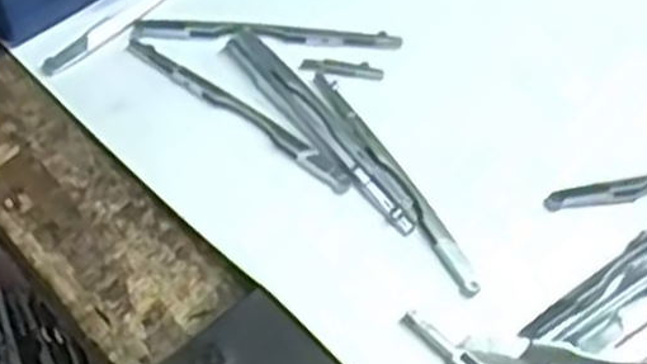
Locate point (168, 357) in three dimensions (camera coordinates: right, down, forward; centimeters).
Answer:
(-5.1, 5.7, 32.9)

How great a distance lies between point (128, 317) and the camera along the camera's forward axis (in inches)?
13.22

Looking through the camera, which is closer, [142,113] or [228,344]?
[228,344]

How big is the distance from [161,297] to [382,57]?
12.9cm

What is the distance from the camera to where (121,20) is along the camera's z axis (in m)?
0.40

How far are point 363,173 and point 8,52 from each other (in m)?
0.14

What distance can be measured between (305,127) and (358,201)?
0.115 feet

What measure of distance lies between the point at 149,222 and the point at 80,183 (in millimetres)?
31

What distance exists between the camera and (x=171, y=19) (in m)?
0.40

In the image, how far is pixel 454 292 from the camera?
345 mm

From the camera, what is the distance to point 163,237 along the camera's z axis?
351 mm

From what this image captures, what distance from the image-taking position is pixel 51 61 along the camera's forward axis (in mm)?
385

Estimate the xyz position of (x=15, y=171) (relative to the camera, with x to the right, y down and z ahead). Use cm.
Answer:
(-11.2, -0.4, 36.3)

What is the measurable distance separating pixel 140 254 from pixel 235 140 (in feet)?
0.18

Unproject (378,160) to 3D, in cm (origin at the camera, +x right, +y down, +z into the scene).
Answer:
(2.0, -0.8, 36.7)

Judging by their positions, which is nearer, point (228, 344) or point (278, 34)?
point (228, 344)

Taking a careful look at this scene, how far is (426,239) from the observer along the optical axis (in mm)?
353

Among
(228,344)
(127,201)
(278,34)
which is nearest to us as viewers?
(228,344)

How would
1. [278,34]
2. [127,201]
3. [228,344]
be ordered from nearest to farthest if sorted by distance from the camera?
[228,344] → [127,201] → [278,34]

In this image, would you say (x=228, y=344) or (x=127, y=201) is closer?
(x=228, y=344)

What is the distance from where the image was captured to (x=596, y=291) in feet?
1.12

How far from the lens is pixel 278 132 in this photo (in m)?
0.37

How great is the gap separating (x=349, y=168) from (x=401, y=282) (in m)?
0.05
